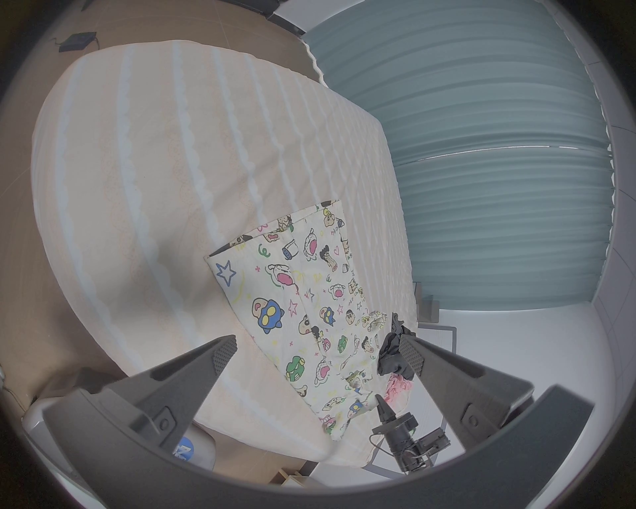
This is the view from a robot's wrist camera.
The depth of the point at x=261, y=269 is 8.9 inches.
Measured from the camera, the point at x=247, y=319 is 8.2 inches away.
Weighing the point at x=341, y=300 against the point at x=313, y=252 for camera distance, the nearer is the point at x=313, y=252.
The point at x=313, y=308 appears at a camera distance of 12.8 inches.
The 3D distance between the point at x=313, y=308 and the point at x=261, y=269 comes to 5.8 inches.
